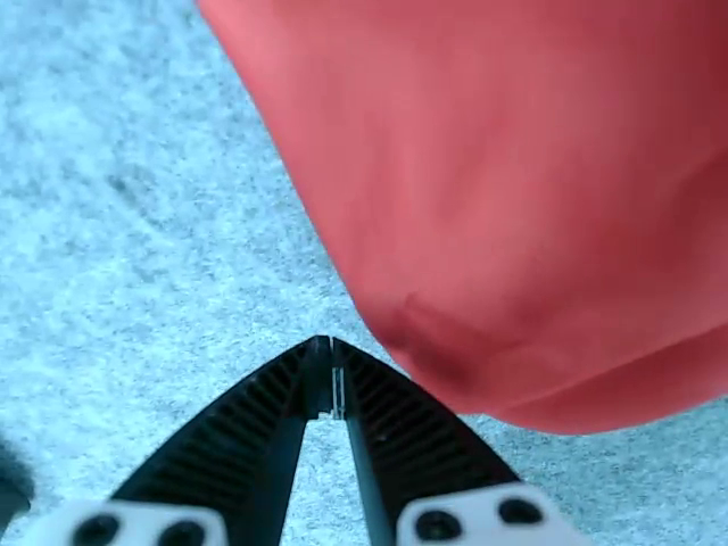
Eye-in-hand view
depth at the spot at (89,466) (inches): 7
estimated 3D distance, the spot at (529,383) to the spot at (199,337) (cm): 10
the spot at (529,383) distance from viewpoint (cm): 15
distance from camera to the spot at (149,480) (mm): 83
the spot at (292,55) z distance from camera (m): 0.11
